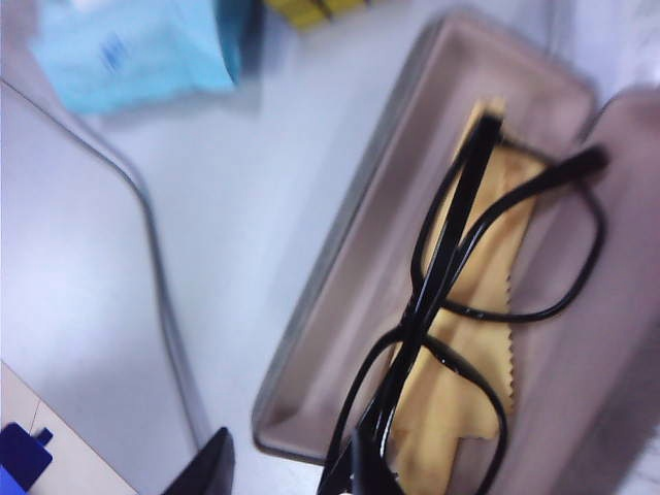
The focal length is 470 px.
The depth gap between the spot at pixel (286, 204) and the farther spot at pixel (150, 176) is 41 millimeters.
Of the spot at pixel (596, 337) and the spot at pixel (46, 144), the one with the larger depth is the spot at pixel (46, 144).
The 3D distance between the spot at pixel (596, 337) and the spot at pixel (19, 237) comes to 342 millimeters.
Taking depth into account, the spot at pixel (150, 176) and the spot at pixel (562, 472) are 238 millimeters apart.
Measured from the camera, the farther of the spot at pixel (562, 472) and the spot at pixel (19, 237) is the spot at pixel (19, 237).
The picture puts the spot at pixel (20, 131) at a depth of 325 millimeters.
